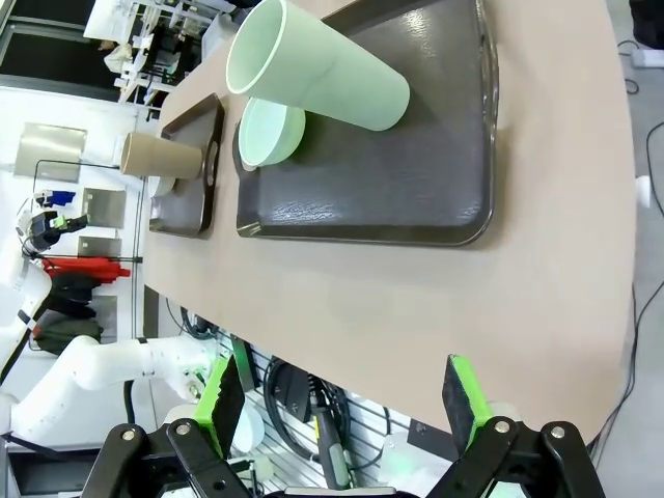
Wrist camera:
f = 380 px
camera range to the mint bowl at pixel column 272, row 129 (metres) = 0.45
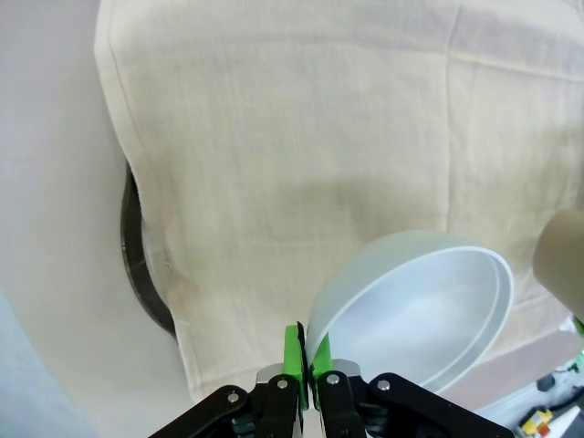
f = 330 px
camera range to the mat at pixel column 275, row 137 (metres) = 0.18
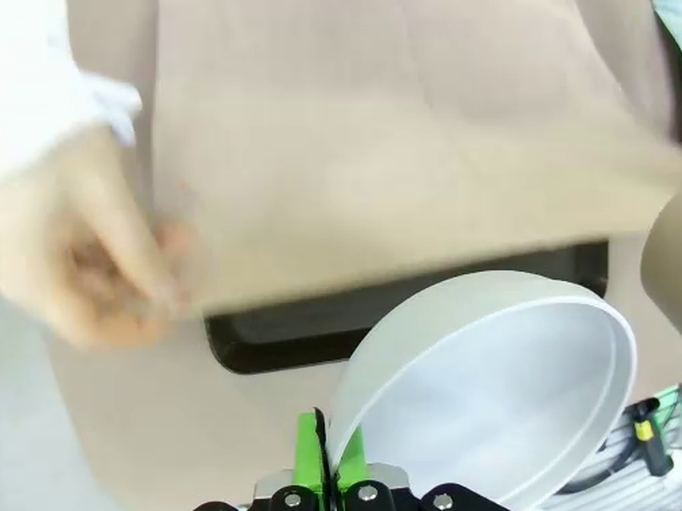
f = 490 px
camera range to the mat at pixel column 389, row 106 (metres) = 0.42
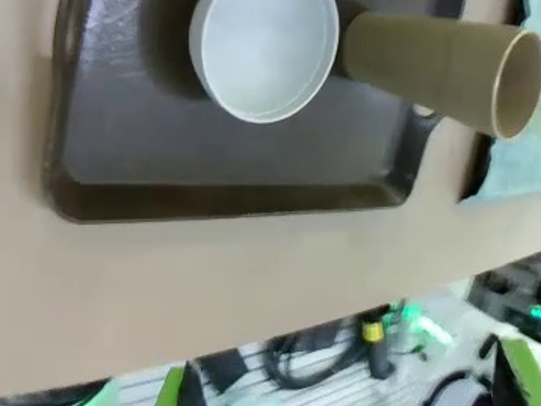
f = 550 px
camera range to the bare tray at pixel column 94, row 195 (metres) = 0.38
